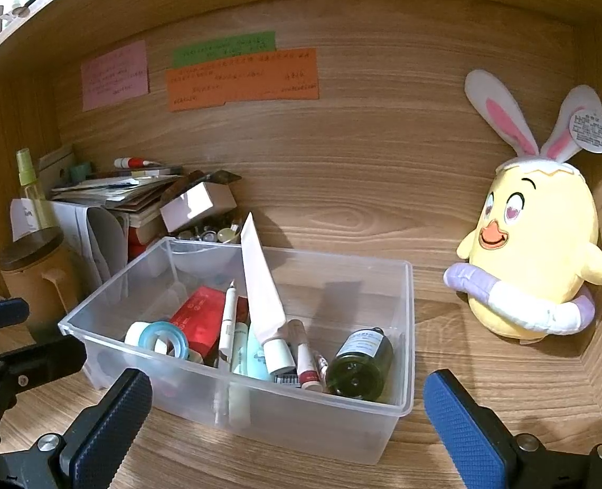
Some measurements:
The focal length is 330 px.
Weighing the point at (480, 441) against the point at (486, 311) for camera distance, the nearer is the point at (480, 441).
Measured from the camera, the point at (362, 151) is 37 centimeters away.
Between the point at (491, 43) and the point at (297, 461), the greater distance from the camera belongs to the point at (491, 43).
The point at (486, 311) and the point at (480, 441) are 23 centimeters apart.
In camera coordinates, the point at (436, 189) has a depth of 37 centimeters.
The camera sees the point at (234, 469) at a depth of 18 centimeters.
